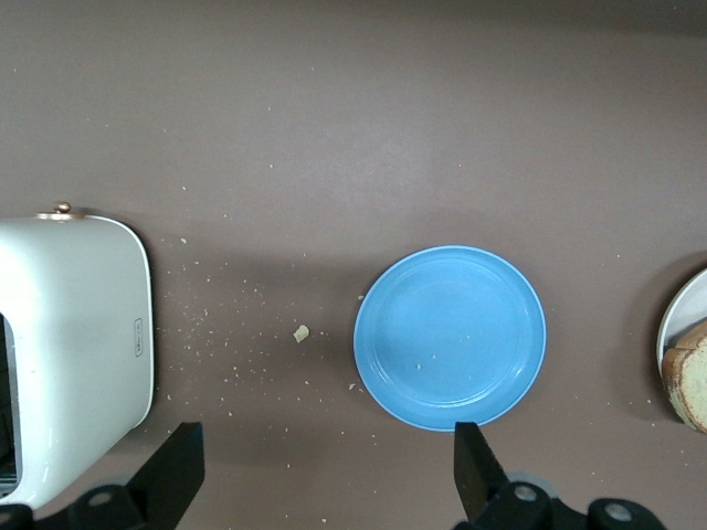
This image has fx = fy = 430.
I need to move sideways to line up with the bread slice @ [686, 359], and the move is 34.0 centimetres right.
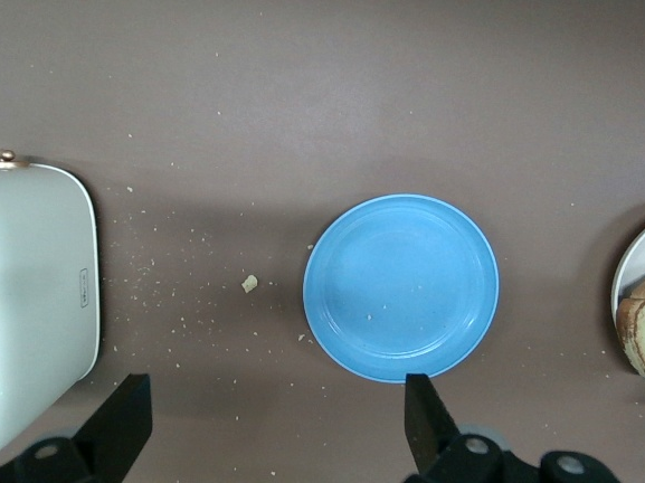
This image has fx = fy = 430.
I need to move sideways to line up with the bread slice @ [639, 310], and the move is 33.9 centimetres right.
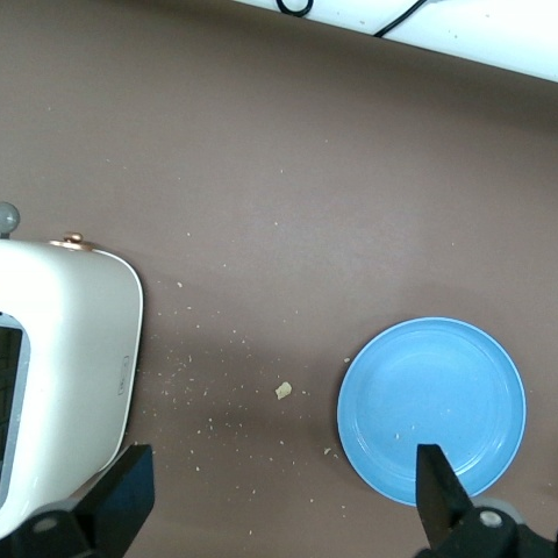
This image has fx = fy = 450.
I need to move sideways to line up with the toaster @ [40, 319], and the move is 18.2 centimetres left.
